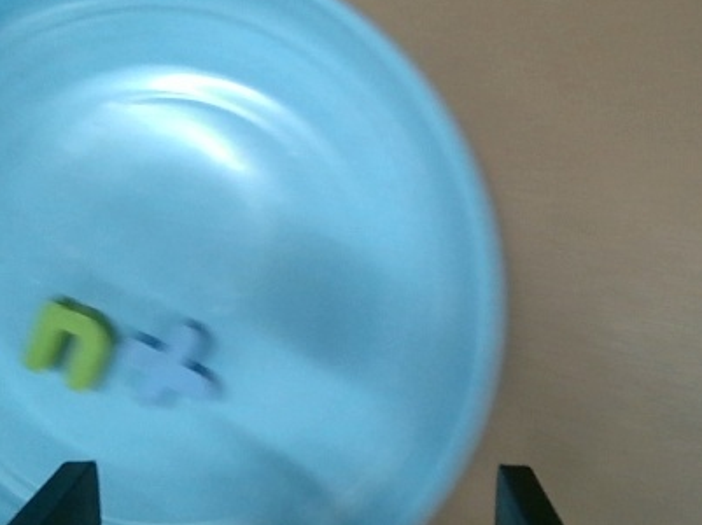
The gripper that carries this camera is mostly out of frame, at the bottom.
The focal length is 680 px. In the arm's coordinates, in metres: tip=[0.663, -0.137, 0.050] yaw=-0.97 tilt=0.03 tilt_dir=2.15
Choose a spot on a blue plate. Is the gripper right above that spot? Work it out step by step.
Blue plate: at (142, 214)
Where the gripper would land: (310, 437)
Offset right in the image: about -0.050 m
Offset up in the image: about 0.069 m
Image right, in the arm's axes = (cos(yaw), sin(yaw)) = (cos(-0.97), sin(-0.97)) = (0.565, -0.825)
Image up, in the arm's axes = (-sin(yaw), cos(yaw)) = (0.825, 0.565)
Move = offset right * image right + offset up * image up = -0.050 * (0.565, -0.825) + 0.069 * (0.825, 0.565) = (0.029, 0.080) m
Target = tip + move = (0.663, -0.137) + (0.029, 0.080) = (0.692, -0.057) m
Distance to move = sqrt(0.029^2 + 0.080^2) = 0.085 m
Lined up (within 0.02 m)? 0.085 >= 0.02, so no
